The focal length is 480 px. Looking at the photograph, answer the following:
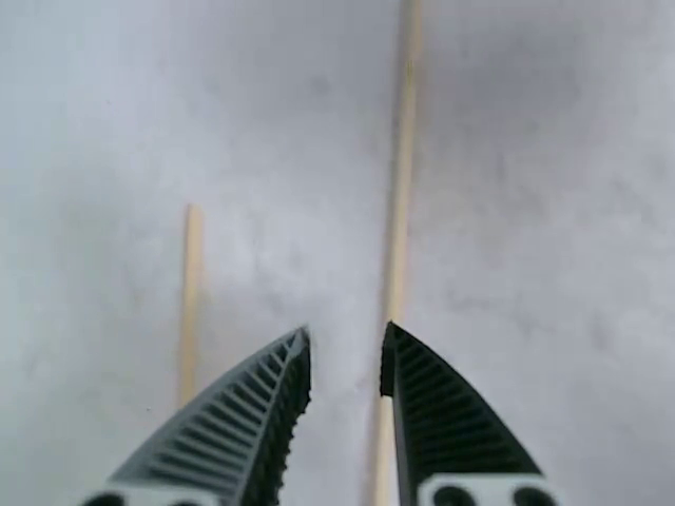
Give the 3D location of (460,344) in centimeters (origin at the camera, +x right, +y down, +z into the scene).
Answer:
(4.4, 3.2, 15.8)

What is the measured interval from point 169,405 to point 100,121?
0.354ft

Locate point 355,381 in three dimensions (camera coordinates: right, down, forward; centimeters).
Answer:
(1.0, 4.5, 16.1)

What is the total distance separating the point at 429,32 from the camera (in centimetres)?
16.1

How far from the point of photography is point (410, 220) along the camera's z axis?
0.161 m

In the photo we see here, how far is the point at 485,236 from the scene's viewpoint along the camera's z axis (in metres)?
0.157

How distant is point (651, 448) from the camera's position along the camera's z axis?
0.483 ft

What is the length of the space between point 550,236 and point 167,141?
0.447ft

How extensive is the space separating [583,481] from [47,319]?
0.194 m

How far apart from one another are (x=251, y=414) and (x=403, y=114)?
4.32 inches

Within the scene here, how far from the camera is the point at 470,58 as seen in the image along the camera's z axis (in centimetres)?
15.9

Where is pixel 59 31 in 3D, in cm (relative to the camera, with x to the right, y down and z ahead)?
(-10.3, -8.3, 18.5)

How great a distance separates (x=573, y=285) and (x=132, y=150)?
16.0 cm

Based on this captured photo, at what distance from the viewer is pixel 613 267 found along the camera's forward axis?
0.495 feet

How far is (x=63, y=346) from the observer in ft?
0.595

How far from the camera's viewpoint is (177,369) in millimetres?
174

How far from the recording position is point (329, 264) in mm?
165

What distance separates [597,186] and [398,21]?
84 millimetres
